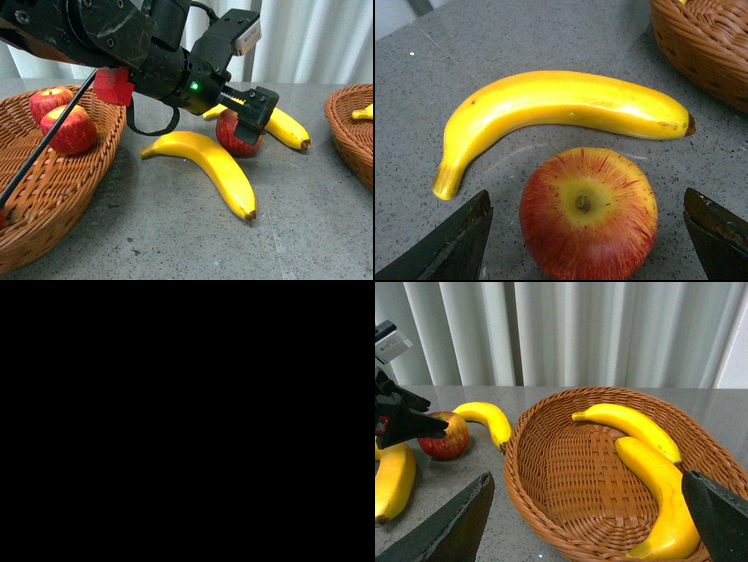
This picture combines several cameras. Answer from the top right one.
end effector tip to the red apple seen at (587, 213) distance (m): 0.011
